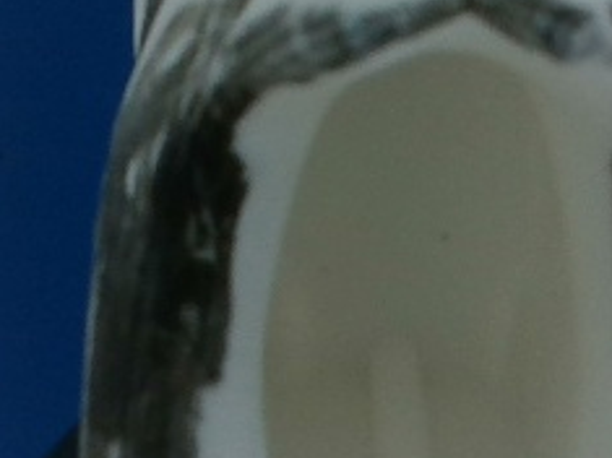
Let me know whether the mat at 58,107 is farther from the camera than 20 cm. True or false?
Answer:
false
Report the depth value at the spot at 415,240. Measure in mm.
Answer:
82
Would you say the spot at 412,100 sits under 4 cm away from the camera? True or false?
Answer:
false
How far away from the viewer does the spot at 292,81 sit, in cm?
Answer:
7.6
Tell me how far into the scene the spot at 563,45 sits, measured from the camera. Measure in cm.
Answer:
7.8
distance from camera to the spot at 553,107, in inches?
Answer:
3.1
